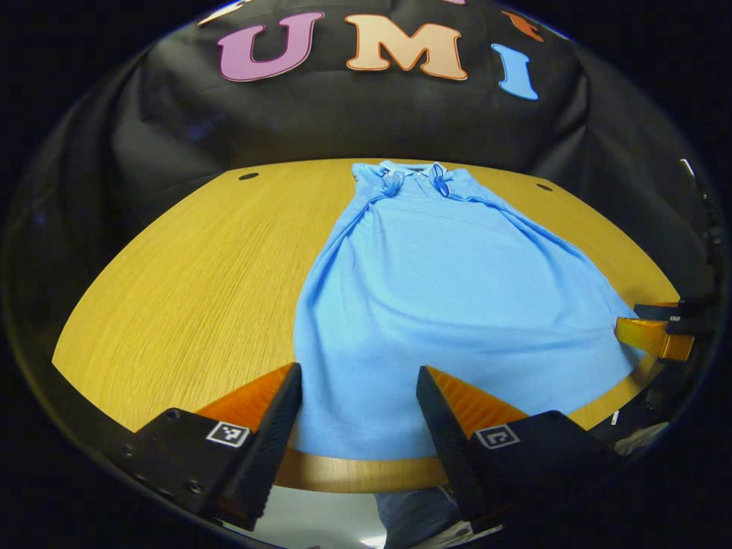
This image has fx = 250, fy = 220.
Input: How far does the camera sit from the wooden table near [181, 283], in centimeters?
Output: 21.1 centimeters
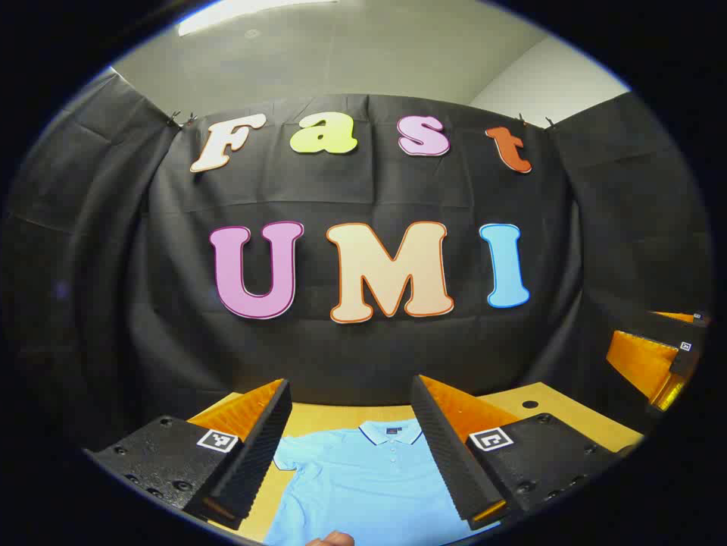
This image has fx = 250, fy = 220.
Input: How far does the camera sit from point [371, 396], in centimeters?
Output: 62.1 centimeters
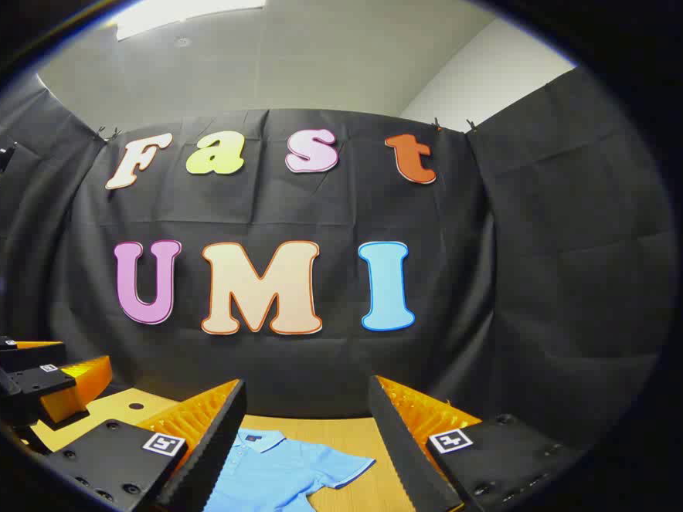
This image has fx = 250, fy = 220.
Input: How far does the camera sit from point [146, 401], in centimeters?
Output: 46.8 centimeters
